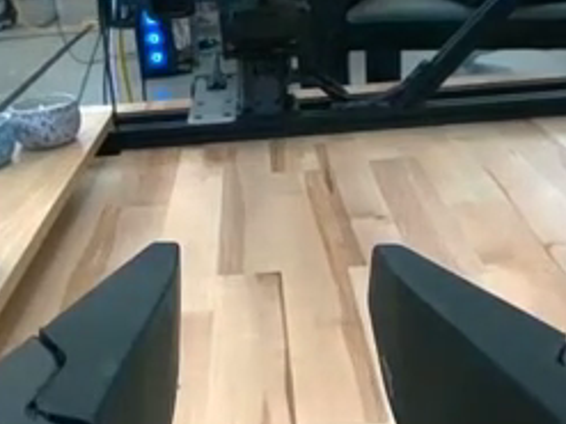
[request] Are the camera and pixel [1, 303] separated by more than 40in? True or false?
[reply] False.
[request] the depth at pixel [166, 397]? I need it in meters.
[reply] About 0.095m from the camera.
